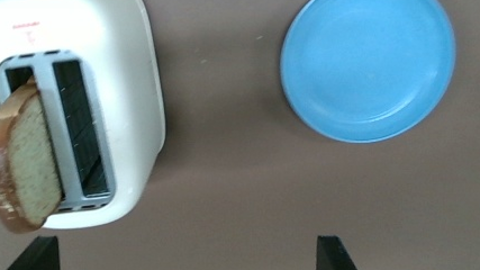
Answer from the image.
What sign is the blue plate @ column 369, row 52's horizontal offset from centre if rightward counts as positive, positive or negative?
positive
Coming at the toaster from the side nearest the gripper: is that from the left or right in the image?
right
